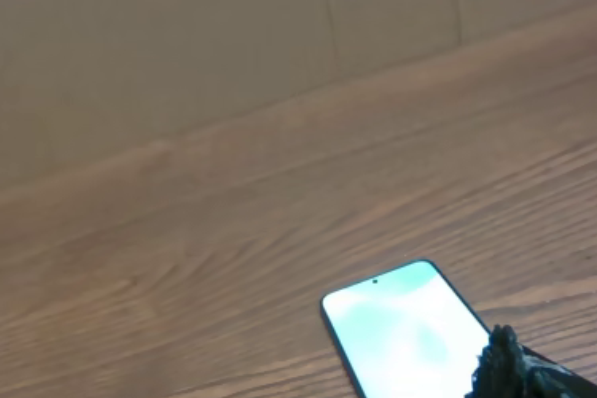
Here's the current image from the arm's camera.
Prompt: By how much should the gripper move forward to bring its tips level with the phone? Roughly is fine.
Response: Around 146 mm forward.

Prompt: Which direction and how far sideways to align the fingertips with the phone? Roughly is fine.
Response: From here, 93 mm to the right.

